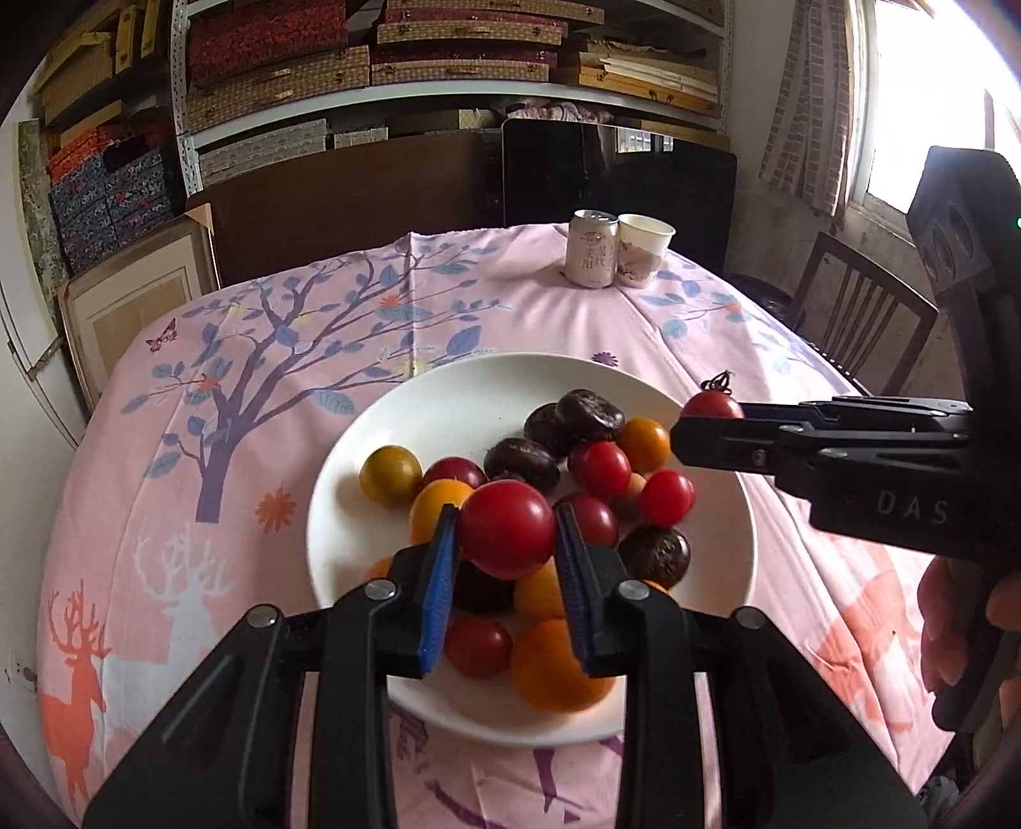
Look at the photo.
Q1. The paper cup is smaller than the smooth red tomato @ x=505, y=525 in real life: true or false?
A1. false

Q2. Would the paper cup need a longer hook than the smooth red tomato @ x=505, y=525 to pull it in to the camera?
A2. yes

